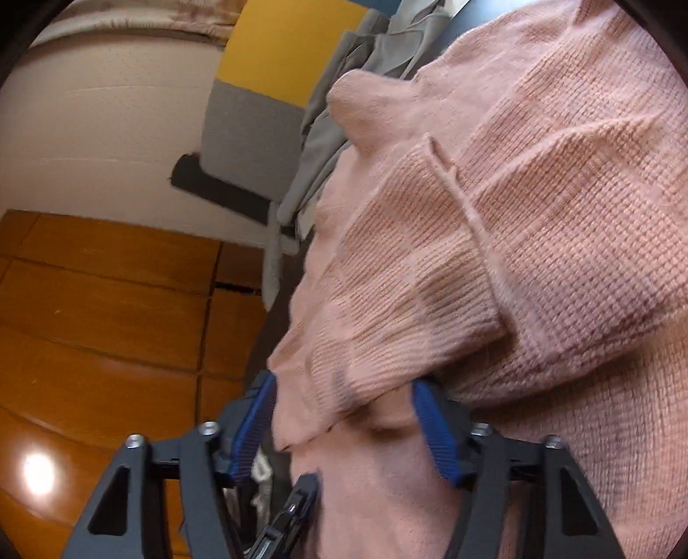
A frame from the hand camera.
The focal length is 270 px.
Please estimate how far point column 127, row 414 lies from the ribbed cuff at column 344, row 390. Straight line: 39.2 in.
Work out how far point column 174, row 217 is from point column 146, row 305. ~18.9 in
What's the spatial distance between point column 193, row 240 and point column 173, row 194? Around 11.0 in.
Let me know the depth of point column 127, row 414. It's 25.0 in away.
